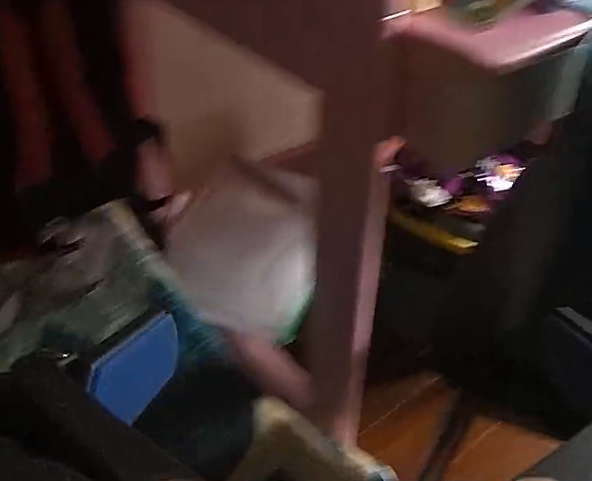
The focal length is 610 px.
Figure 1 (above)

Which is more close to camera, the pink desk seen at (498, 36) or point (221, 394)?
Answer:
pink desk seen at (498, 36)
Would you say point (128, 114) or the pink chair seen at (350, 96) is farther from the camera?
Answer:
point (128, 114)
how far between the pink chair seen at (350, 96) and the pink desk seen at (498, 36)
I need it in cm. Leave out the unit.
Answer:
11.8
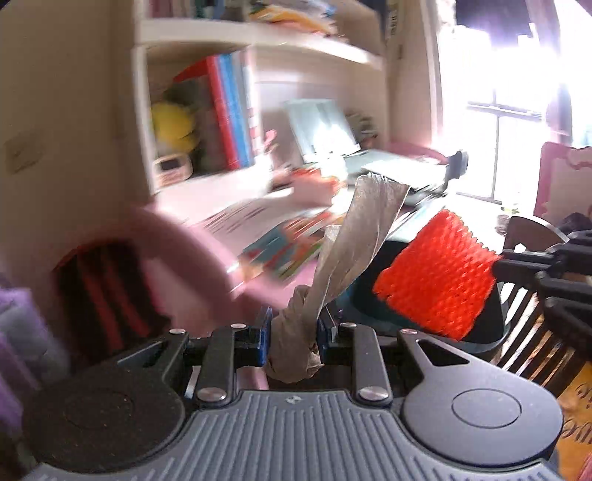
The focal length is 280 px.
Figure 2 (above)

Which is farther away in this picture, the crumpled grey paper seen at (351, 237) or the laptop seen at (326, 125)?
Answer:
laptop
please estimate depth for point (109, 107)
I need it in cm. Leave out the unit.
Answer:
53.6
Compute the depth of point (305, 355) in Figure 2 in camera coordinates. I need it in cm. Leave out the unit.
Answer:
12.1
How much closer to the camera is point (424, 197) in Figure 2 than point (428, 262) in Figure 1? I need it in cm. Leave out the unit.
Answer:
32.3
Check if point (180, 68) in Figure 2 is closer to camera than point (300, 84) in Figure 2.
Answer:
Yes
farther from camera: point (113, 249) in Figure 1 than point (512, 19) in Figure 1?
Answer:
Yes
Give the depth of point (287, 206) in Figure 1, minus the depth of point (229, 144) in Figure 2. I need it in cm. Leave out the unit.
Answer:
37.2
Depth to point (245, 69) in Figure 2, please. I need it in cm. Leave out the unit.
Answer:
56.5
